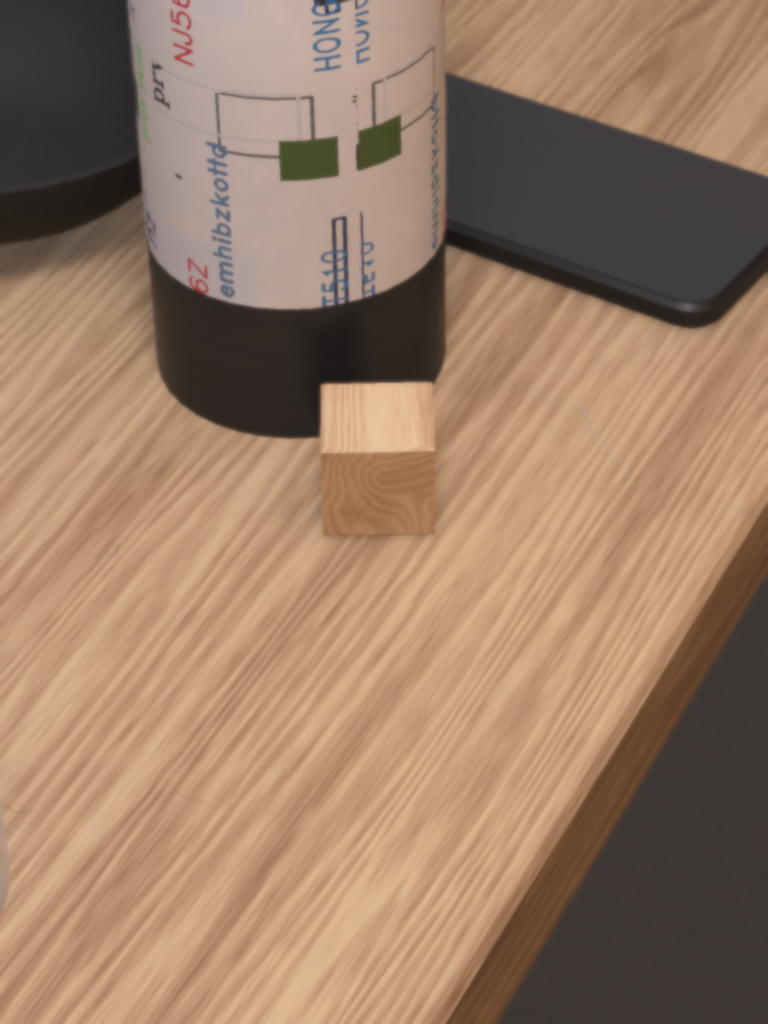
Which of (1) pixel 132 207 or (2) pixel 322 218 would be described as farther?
(1) pixel 132 207

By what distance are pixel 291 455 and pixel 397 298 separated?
48 mm

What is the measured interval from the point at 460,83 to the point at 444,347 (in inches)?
4.97

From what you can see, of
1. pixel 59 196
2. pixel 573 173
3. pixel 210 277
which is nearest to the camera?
pixel 210 277

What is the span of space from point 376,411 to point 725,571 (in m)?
0.09

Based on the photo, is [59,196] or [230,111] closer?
[230,111]

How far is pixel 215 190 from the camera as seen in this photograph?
27.83 inches

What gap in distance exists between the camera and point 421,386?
72.0 centimetres

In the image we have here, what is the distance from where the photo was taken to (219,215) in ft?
2.33

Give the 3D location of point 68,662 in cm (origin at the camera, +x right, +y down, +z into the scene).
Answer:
(-7.3, 3.5, 68.4)

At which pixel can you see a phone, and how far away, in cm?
(600, 207), 81.4 cm

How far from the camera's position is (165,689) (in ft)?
2.22

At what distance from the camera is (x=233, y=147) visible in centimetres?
69.7

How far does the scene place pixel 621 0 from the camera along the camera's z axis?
0.92 meters

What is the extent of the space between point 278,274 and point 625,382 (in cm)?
10.3

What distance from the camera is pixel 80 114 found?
2.835 ft

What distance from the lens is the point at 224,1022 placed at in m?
0.60

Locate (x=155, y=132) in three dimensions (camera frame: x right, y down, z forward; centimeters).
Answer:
(-5.5, -9.1, 71.2)
